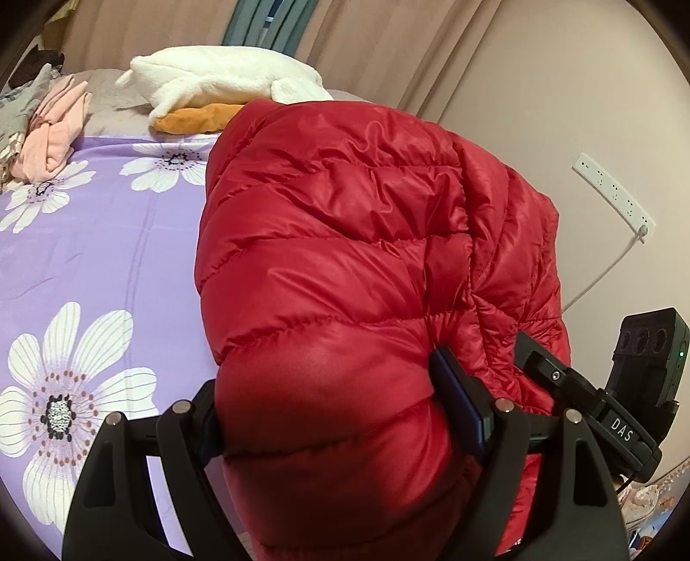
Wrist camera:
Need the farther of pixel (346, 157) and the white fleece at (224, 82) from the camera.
white fleece at (224, 82)
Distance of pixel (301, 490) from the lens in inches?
2.6
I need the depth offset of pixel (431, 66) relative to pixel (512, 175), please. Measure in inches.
37.4
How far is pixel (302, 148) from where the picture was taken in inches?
4.0
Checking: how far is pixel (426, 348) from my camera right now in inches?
4.1
